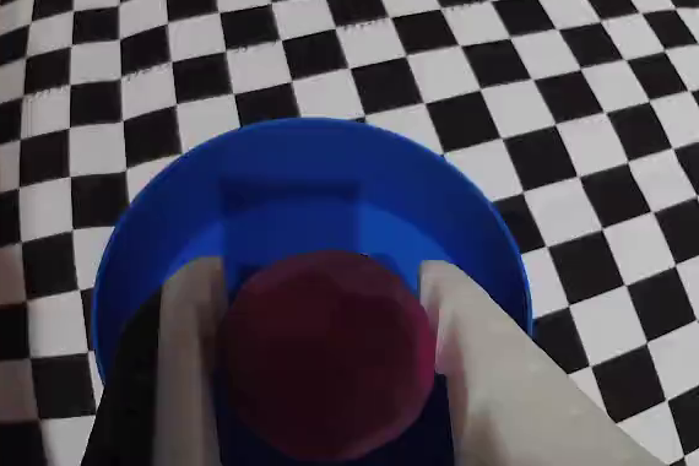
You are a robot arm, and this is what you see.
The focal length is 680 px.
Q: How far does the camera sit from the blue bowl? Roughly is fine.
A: 20 cm.
